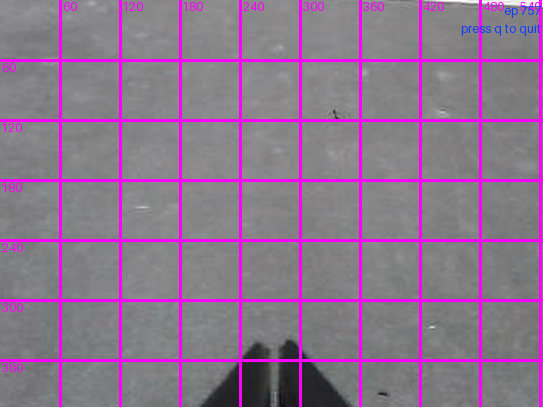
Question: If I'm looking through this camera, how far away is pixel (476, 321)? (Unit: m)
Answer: 0.310 meters

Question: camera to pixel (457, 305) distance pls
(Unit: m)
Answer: 0.318 meters

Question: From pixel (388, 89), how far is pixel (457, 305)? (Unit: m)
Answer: 0.235 meters

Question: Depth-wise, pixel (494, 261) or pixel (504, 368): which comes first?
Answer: pixel (504, 368)

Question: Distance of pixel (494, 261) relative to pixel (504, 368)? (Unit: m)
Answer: 0.073 meters

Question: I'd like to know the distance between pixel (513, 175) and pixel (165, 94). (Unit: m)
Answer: 0.234 meters

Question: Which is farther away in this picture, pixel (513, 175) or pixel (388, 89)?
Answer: pixel (388, 89)

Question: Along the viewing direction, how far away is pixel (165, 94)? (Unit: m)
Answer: 0.484 meters

